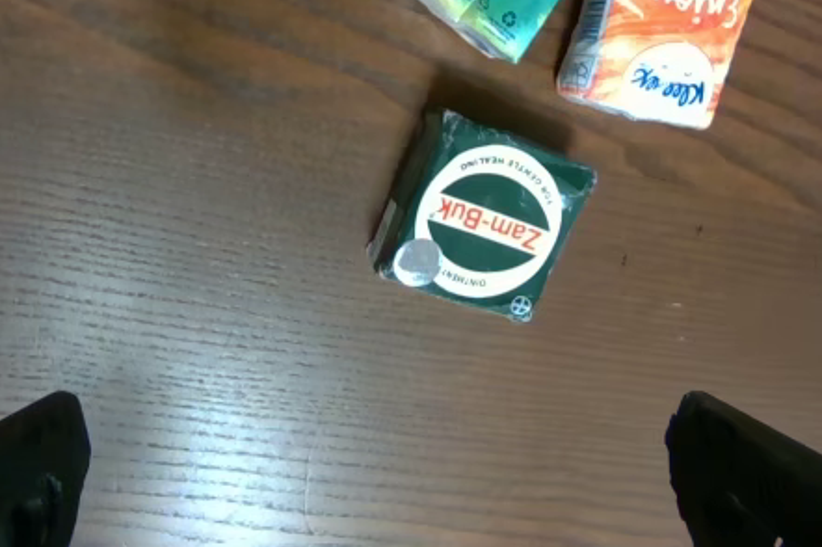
In reality, the green pack at (490, 194) is 0.064 m wide.
The green pack at (490, 194) is at a depth of 0.206 m.
